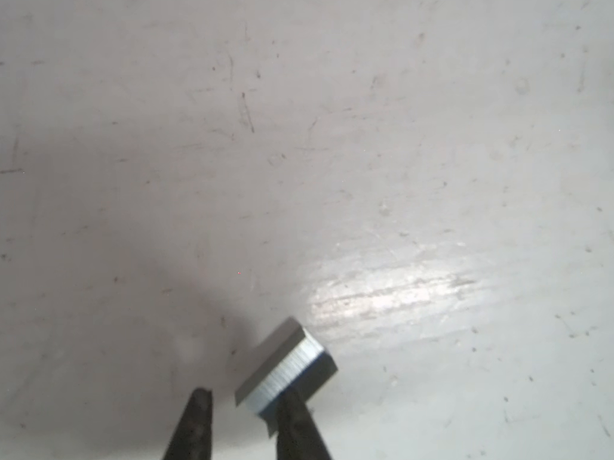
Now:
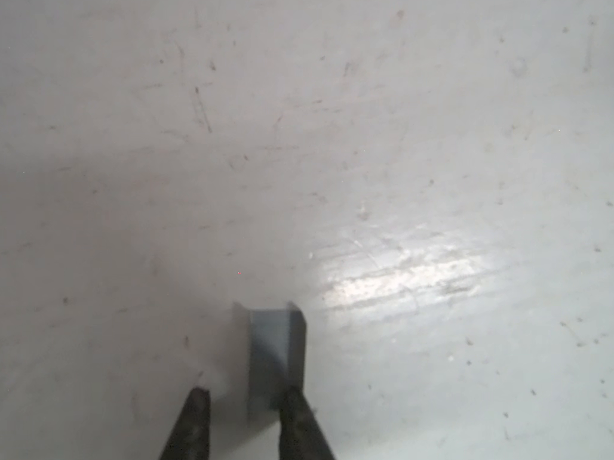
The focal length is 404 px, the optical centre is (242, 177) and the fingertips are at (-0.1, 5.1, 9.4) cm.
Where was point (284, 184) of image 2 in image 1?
[316, 181]
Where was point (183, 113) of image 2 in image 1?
[230, 114]
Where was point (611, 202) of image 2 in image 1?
[600, 208]
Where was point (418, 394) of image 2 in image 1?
[428, 377]
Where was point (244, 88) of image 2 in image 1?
[285, 95]
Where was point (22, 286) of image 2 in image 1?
[77, 265]
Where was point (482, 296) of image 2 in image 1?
[487, 288]
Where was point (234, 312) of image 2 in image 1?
[266, 296]
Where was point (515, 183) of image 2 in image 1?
[518, 188]
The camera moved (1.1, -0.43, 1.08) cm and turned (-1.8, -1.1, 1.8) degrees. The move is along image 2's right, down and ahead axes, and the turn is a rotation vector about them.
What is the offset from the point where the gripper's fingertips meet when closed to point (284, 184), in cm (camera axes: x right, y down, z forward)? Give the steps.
In image 1: (316, 181)
Lens distortion: small
Without the rotation = (316, 181) rotated by (1.8, 1.1, -1.8) degrees = (324, 166)
Parallax in x = 324 − 284 = 40 px
Pixels from centre = 324 − 242 = 82 px
Depth = (focal length × move right − pixels from centre × move ahead) / parallax = (404 × 1.1 − 82 × 1.08) / 40 = (444.4 − 88.56) / 40 = 355.84 / 40 = 8.9 cm
Right of the camera = (x − centre x) × depth / focal length = (284 − 242) × 8.9 / 404 = 0.9 cm
Down from the camera = (y − centre y) × depth / focal length = (184 − 177) × 8.9 / 404 = 0.2 cm
From the fingertips = (right, down, depth) − fingertips = (0.9, 0.2, 8.9) − (-0.1, 5.1, 9.4) = (1.0, -4.9, -0.5) cm
Between the fingers? no
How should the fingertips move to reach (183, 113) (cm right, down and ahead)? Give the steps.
In image 1: (230, 114)
Lens distortion: small
Without the rotation = (230, 114) rotated by (1.8, 1.1, -1.8) degrees = (236, 101)
Parallax in x = 236 − 183 = 53 px
Pixels from centre = 236 − 242 = -6 px
Depth = (focal length × move right − pixels from centre × move ahead) / parallax = (404 × 1.1 − (-6) × 1.08) / 53 = (444.4 − (-6.48)) / 53 = 450.88 / 53 = 8.5 cm
Right of the camera = (x − centre x) × depth / focal length = (183 − 242) × 8.5 / 404 = -1.2 cm
Down from the camera = (y − centre y) × depth / focal length = (113 − 177) × 8.5 / 404 = -1.3 cm
From the fingertips = (right, down, depth) − fingertips = (-1.2, -1.3, 8.5) − (-0.1, 5.1, 9.4) = (-1.1, -6.4, -0.9) cm
Between the fingers? no
